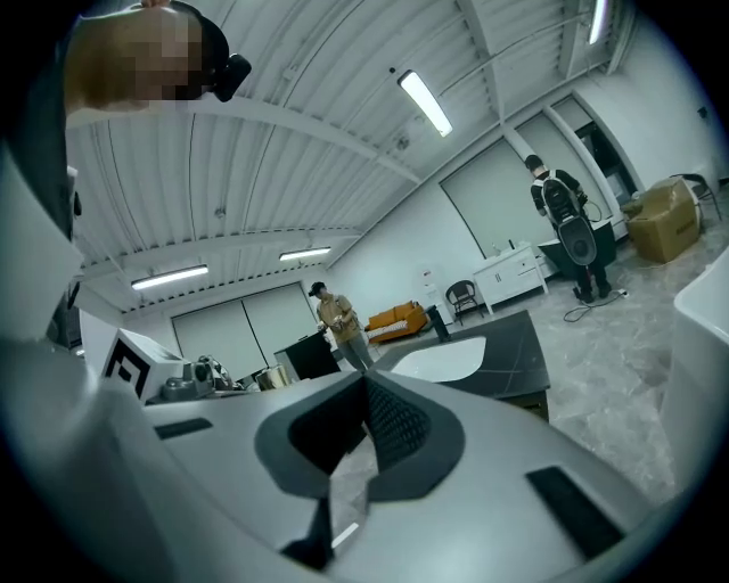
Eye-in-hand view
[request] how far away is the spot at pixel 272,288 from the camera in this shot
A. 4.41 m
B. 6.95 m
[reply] A.
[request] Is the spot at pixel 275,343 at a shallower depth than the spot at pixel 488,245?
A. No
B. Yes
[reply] A.
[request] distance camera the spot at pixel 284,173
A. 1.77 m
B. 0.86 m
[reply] A.
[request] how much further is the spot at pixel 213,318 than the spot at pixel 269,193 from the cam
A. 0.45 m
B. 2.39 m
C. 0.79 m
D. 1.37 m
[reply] D.
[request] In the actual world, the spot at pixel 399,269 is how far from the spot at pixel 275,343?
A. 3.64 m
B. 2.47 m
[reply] A.
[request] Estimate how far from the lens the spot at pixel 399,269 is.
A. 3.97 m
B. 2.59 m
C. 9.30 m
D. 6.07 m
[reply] A.
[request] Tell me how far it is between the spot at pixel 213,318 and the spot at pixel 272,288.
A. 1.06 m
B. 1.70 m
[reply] B.
